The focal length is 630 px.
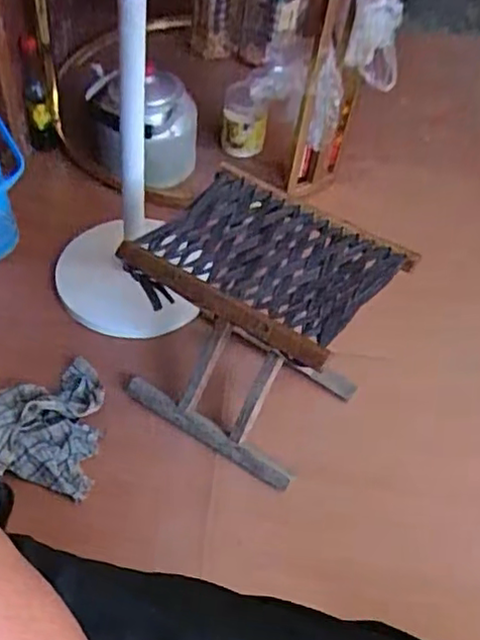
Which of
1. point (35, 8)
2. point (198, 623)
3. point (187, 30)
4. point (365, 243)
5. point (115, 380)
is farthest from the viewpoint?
point (187, 30)

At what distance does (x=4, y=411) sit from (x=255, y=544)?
44.7cm

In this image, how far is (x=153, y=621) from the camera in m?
0.390

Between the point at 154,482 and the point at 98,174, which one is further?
the point at 98,174

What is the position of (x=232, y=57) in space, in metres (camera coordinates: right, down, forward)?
(-0.029, -0.600, 1.658)

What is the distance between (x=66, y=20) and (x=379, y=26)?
0.652 m

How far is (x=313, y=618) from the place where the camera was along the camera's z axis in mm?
415

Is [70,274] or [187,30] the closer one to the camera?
[70,274]

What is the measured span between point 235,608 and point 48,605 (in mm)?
159

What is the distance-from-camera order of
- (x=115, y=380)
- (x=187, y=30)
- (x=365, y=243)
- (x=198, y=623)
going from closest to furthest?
(x=198, y=623), (x=365, y=243), (x=115, y=380), (x=187, y=30)

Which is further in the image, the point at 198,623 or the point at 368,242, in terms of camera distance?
the point at 368,242

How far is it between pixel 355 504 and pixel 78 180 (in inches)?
36.44

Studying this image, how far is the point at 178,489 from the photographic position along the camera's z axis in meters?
0.990

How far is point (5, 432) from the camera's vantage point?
0.920 meters

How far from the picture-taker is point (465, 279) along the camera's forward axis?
123.8cm

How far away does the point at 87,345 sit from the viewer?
3.728ft

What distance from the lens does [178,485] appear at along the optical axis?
3.250 feet

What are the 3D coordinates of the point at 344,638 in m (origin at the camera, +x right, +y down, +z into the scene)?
(0.071, 0.212, 0.399)

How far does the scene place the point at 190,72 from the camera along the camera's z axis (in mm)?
1776

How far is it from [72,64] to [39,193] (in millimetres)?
420

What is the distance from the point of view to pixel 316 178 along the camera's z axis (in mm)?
1518

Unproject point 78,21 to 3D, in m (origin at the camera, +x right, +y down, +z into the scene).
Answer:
(-0.347, -0.606, 1.442)

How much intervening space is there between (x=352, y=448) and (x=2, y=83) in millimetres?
898
